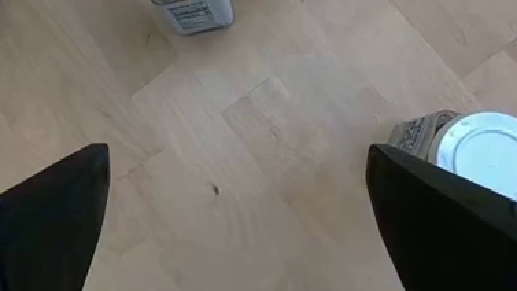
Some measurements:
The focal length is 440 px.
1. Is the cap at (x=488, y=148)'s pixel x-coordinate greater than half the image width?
Yes
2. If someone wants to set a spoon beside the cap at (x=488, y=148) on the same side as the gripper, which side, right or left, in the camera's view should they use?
Left
